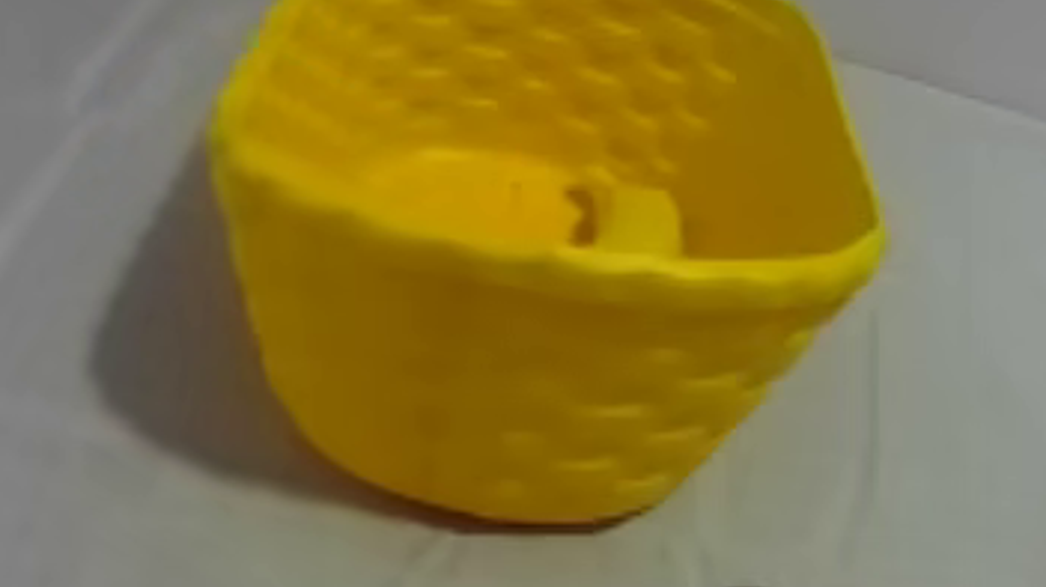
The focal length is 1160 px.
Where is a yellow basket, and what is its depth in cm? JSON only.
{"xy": [511, 370], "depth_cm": 30.1}
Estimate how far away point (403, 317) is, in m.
0.289
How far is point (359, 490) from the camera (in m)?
0.360
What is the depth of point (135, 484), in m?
0.336
